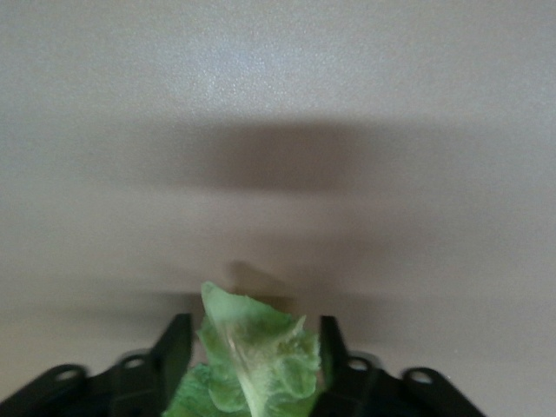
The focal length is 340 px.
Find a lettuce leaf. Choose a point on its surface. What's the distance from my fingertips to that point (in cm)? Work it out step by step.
Where the fingertips would meet: at (257, 332), depth ≈ 16.4 cm
Lettuce leaf: at (259, 373), depth ≈ 14.9 cm
Forward = object depth - fingertip depth = 14.9 - 16.4 = -1.5 cm
Right of the fingertips ≈ 0.2 cm
Down from the fingertips ≈ 1.3 cm
Distance = sqrt(forward^2 + right^2 + down^2) = sqrt((-1.5)^2 + 0.2^2 + 1.3^2) = 2.0 cm
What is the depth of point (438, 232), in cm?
15.5
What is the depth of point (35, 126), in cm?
14.7
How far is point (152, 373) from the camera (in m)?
0.113
